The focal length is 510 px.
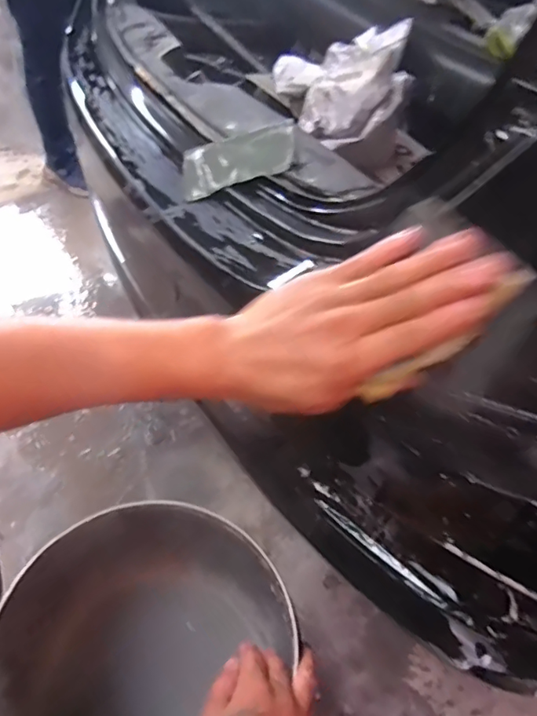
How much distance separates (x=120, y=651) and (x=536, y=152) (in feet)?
2.250

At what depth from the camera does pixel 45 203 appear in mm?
1718

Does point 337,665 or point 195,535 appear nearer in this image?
point 195,535

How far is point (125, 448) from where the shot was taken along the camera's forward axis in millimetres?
1068

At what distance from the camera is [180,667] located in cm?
64.1

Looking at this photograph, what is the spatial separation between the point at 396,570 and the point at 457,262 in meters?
0.330

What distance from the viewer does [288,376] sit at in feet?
1.069

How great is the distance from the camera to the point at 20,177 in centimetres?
183.0

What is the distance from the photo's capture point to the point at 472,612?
46.0cm

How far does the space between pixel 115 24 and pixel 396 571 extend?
0.918 m

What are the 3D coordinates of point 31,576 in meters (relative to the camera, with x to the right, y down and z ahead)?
(-0.252, 0.231, 0.524)

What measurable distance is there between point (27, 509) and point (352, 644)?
0.641 meters

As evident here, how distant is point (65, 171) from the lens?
1747 mm

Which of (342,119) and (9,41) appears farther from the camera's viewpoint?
(9,41)

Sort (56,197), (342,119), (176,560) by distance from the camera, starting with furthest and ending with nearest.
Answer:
(56,197)
(176,560)
(342,119)

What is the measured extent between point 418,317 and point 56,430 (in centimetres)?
93.9

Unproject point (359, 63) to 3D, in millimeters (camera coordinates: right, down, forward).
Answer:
(98, -318, 553)

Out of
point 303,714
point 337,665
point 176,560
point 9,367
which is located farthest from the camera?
point 337,665

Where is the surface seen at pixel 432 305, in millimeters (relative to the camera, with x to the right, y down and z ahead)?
(99, -32, 311)

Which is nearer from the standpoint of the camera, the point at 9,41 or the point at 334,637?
the point at 334,637

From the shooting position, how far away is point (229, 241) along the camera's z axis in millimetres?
457

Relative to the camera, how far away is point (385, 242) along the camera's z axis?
327 mm

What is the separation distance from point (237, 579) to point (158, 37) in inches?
32.30
